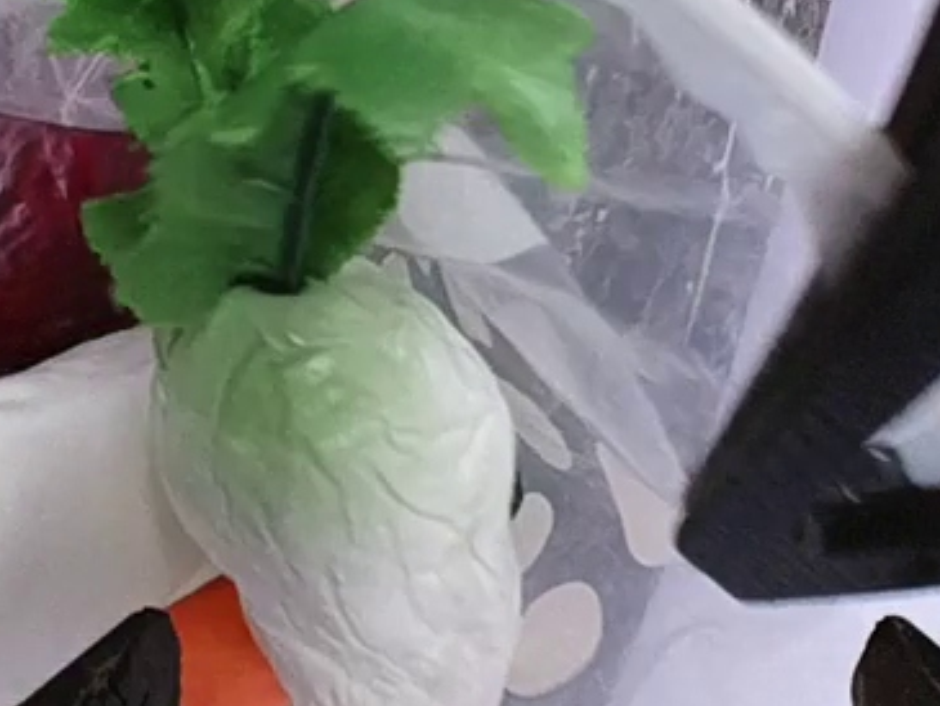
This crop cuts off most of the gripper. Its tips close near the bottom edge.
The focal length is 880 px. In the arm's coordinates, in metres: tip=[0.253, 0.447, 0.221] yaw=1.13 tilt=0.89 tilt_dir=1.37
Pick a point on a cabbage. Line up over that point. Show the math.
Cabbage: at (348, 496)
Where the gripper would land: (346, 571)
Offset right in the image ≈ 0.001 m
Offset up in the image ≈ 0.012 m
Image right, in the arm's axes = (cos(yaw), sin(yaw)) = (cos(1.13), sin(1.13)) = (0.427, 0.904)
Image up, in the arm's axes = (-sin(yaw), cos(yaw)) = (-0.904, 0.427)
Move = offset right × image right + offset up × image up = 0.001 × (0.427, 0.904) + 0.012 × (-0.904, 0.427) = (-0.010, 0.006) m
New position = tip + move = (0.253, 0.447) + (-0.010, 0.006) = (0.243, 0.453) m
Distance to move = √((-0.010)² + 0.006²) = 0.012 m
Lined up before moving (within 0.02 m)? 0.012 < 0.02, so yes
